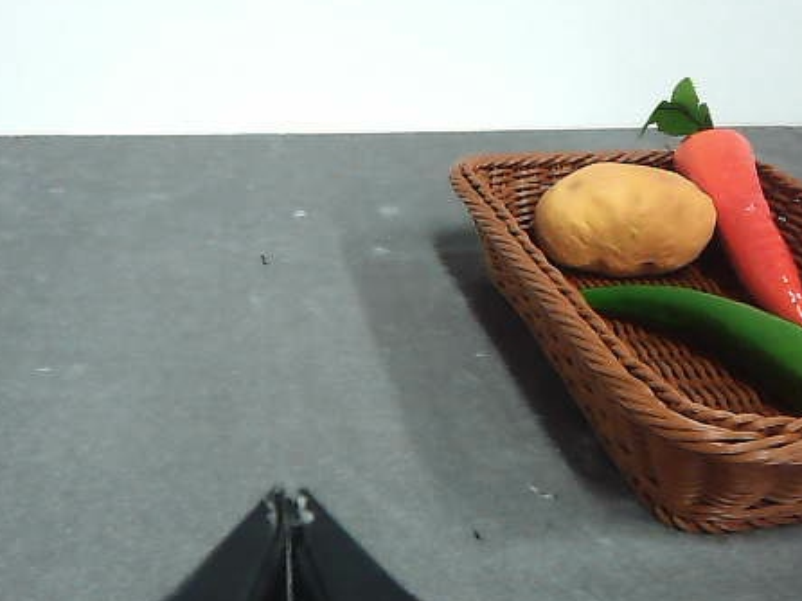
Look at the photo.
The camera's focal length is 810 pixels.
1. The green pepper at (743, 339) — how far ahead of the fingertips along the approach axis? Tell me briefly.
8.9 inches forward.
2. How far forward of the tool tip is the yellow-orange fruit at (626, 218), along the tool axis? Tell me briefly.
Still 12.4 inches.
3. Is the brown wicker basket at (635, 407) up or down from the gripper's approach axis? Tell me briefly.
Go down.
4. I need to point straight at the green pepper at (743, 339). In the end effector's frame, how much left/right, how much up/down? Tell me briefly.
It's 7.9 inches right and 2.0 inches down.
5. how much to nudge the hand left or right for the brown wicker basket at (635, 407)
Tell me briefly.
Close to 4.6 inches right.
